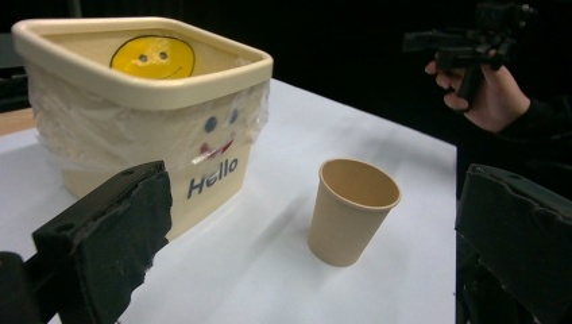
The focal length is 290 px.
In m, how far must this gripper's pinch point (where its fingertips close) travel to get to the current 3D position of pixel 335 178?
0.181

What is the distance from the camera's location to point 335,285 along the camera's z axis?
254mm

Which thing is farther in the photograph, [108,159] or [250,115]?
[250,115]

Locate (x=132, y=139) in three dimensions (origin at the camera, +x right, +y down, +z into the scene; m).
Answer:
(-0.101, -0.015, 0.193)

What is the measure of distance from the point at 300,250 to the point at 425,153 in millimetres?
369

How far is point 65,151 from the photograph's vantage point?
22.8 cm

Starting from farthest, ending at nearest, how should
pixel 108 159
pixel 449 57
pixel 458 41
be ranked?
pixel 458 41 → pixel 449 57 → pixel 108 159

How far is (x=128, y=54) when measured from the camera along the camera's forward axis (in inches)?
12.02

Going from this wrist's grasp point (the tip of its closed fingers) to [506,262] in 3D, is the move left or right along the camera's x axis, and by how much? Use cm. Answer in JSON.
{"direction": "right", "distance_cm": 4.5}

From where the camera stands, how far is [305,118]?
0.558 metres

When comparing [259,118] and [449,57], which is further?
[449,57]

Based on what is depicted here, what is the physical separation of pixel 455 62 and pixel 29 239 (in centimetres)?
46.0

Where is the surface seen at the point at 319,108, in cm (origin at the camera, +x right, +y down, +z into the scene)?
(7.0, -11.4, 62.1)

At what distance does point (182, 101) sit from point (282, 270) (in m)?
0.163

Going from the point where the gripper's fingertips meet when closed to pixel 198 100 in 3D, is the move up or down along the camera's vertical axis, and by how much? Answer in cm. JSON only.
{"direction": "up", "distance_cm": 5.0}

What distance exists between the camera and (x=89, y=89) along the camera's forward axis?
7.30 inches

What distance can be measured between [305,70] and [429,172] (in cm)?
55.6

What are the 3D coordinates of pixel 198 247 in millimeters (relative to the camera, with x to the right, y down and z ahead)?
(-77, 75, 258)

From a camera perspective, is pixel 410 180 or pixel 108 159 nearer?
pixel 108 159

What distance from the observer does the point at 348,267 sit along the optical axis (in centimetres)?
27.4

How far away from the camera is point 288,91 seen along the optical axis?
26.59 inches

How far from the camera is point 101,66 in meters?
0.179

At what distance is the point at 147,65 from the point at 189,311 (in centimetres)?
25.4

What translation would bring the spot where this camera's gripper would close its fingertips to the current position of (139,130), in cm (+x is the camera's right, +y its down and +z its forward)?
(-10.4, -2.8, 7.4)

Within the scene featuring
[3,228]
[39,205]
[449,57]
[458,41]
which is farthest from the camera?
[458,41]

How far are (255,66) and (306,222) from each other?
167 mm

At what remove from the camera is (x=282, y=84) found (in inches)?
27.79
